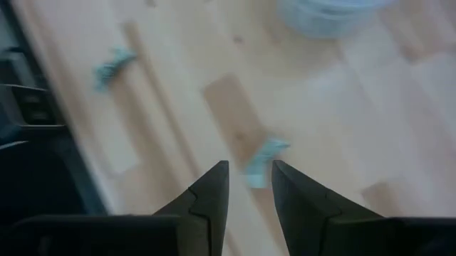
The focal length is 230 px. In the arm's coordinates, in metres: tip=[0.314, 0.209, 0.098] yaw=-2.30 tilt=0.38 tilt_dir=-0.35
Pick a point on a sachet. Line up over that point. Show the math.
Sachet: at (263, 158)
Going straight down, the gripper lands at: (257, 148)
Offset right in the picture ≈ 0.007 m
Offset up in the picture ≈ -0.009 m
Picture right, in the arm's axes = (cos(yaw), sin(yaw)) = (cos(-2.30), sin(-2.30)) = (-0.666, -0.746)
Picture up, in the arm's axes = (-sin(yaw), cos(yaw)) = (0.746, -0.666)
Move = offset right × picture right + offset up × picture up = 0.007 × (-0.666, -0.746) + (-0.009) × (0.746, -0.666) = (-0.011, 0.001) m
Goal = tip + move = (0.314, 0.209) + (-0.011, 0.001) = (0.303, 0.210) m
Distance to move = √((-0.011)² + 0.001²) = 0.011 m
Lined up already (within 0.02 m)? 0.011 < 0.02, so yes
